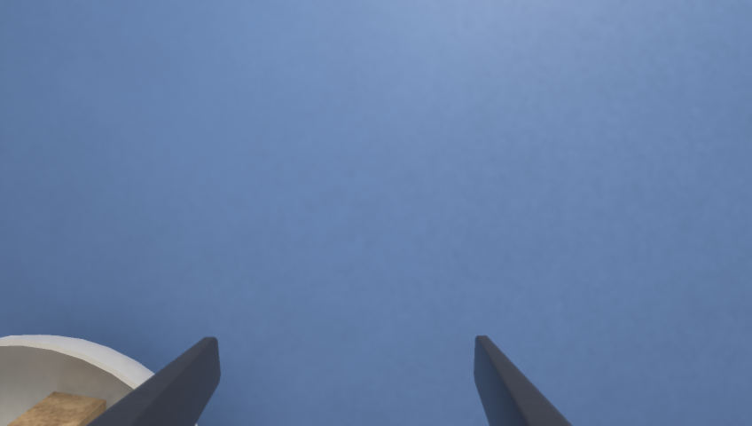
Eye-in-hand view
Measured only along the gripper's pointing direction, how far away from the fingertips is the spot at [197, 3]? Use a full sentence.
Moving straight along its axis, the tool tip reaches the level of the spot at [197, 3] after 0.121 m.

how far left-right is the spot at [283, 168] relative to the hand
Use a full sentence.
The left-right offset of the spot at [283, 168] with respect to the end effector is 0.043 m left.

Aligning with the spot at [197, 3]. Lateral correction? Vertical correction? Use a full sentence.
The gripper is lined up with the spot at [197, 3] once it moves 0.085 m left and 0.127 m up.

